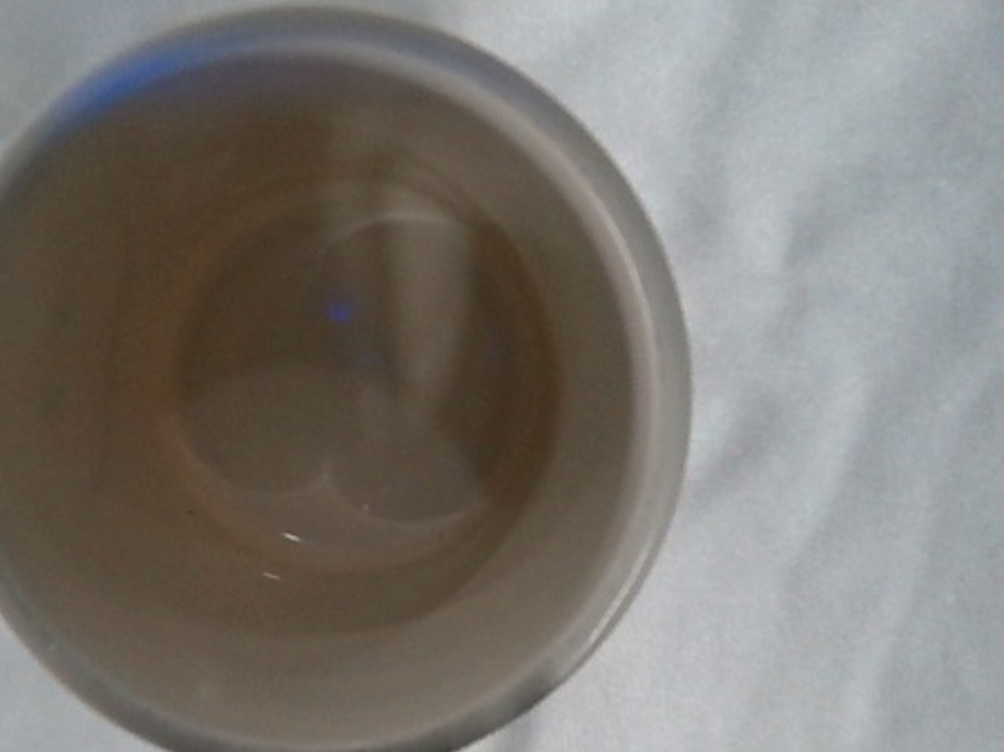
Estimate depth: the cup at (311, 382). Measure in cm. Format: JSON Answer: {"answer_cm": 18.4}
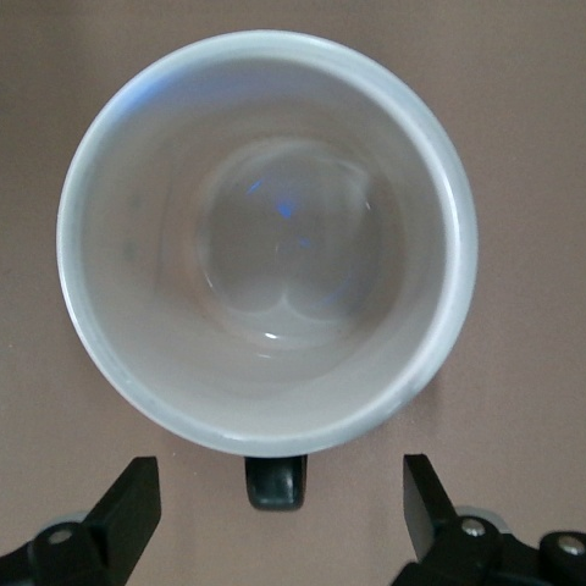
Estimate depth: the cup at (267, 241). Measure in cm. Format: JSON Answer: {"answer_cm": 18.7}
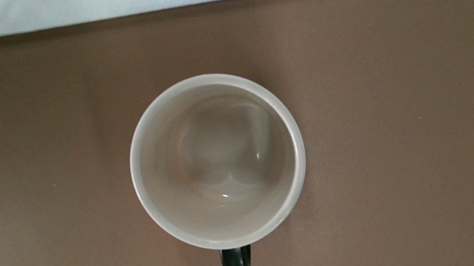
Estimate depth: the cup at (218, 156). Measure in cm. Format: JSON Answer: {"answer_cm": 25.6}
